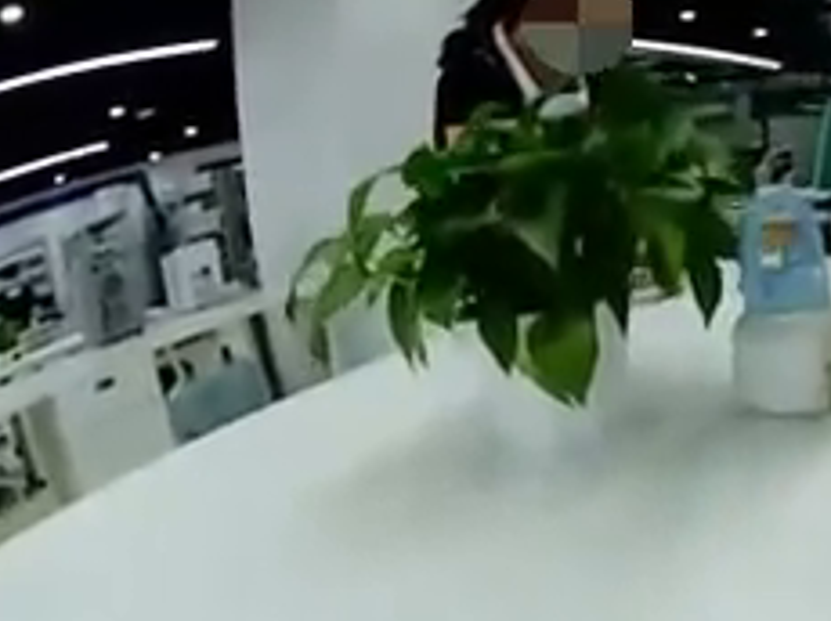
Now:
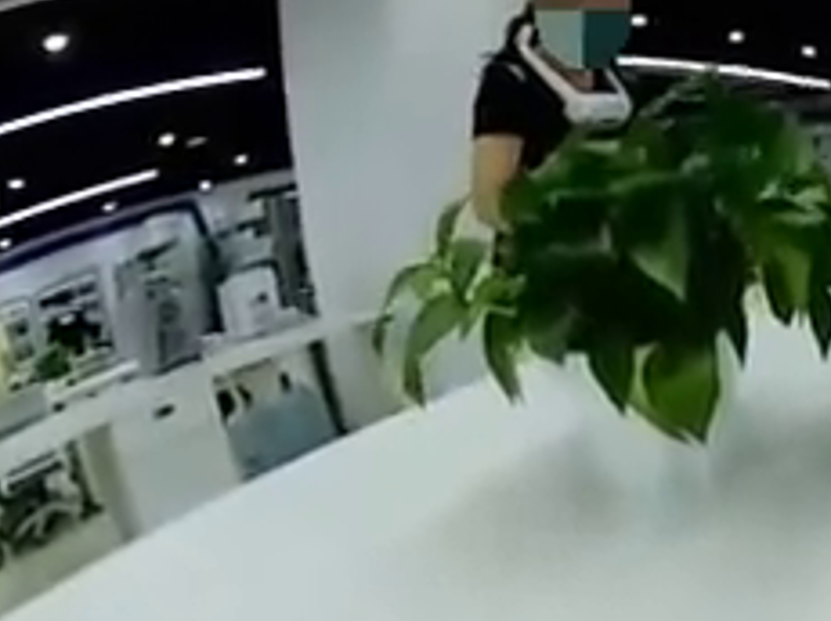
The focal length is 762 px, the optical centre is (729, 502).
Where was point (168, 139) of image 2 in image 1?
[118, 110]
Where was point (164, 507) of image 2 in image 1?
[102, 473]
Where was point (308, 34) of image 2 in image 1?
[260, 7]
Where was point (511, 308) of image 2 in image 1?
[413, 279]
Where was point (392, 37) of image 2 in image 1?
[340, 13]
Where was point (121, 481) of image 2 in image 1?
[62, 454]
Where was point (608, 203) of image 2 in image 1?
[502, 178]
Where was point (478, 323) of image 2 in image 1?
[383, 293]
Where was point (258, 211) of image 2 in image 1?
[206, 183]
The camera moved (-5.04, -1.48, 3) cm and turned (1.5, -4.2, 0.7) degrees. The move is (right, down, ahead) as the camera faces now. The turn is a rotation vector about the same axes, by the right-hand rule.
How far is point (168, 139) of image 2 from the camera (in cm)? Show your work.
Match in image 1: (118, 110)
Lens distortion: too large to triangulate
Estimated depth ≈ 333.9 cm
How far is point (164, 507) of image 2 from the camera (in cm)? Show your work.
Match in image 1: (102, 473)
Lens distortion: too large to triangulate
Estimated depth ≈ 194.1 cm
